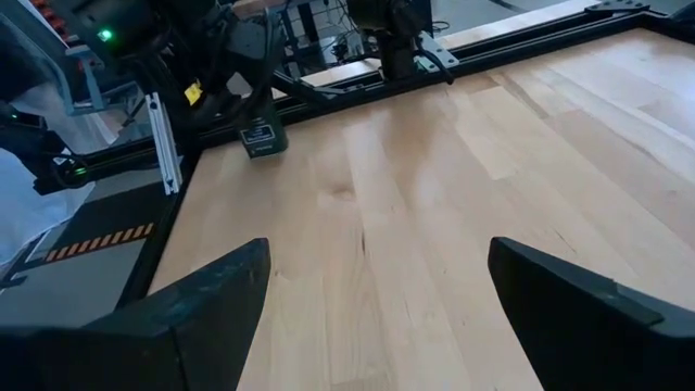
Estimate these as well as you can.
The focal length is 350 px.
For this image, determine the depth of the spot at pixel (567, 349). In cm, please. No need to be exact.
8cm or so.
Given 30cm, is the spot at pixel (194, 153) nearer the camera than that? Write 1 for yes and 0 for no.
0
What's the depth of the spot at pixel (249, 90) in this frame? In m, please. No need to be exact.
I'd say 0.43m.
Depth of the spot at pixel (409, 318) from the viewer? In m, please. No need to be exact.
The camera is 0.27m from the spot at pixel (409, 318).
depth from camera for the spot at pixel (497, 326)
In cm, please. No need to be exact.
Roughly 25cm from the viewpoint.
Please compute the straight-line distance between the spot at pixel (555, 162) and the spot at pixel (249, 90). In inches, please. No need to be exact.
Close to 14in.
